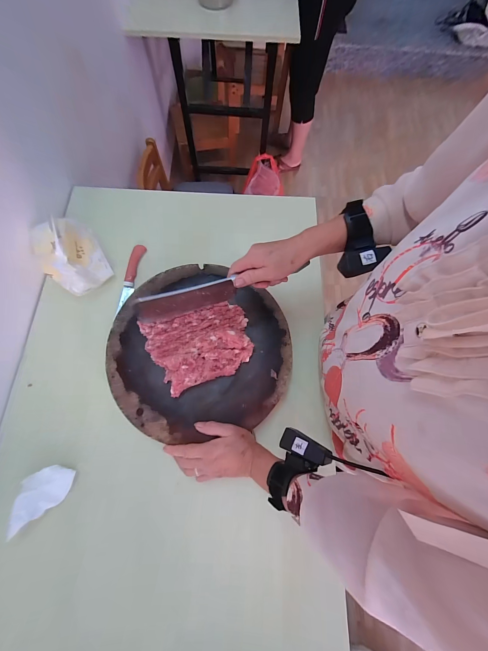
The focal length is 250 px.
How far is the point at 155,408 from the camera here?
0.434 m

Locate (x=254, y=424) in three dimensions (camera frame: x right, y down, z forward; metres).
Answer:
(0.017, 0.167, 0.431)

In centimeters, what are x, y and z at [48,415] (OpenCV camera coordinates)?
(-40.4, 18.6, 52.5)

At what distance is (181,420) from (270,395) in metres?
0.157

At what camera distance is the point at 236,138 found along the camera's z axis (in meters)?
1.411

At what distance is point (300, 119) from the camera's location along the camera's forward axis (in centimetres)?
124.3

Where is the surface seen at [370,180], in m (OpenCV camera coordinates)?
(0.777, -0.894, 1.540)

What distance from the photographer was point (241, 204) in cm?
58.2

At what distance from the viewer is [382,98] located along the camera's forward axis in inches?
63.67

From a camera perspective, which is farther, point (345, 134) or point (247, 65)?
point (345, 134)

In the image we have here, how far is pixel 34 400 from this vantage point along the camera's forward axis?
1.735 feet

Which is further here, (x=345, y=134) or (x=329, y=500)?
(x=345, y=134)

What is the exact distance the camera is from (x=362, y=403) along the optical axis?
277mm

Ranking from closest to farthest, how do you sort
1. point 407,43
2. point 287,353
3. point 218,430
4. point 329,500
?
point 329,500, point 218,430, point 287,353, point 407,43

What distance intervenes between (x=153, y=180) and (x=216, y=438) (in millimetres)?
1064

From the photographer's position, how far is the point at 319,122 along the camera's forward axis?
1.642 metres

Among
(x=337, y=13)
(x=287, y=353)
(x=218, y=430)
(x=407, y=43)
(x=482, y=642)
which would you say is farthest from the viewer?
(x=407, y=43)

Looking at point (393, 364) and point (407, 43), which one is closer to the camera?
point (393, 364)

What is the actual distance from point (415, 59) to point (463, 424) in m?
2.471

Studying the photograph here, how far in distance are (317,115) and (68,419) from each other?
210.5 cm

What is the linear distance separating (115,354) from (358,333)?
403 millimetres

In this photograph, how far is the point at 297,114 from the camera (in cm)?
121.1

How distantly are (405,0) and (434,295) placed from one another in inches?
108.59
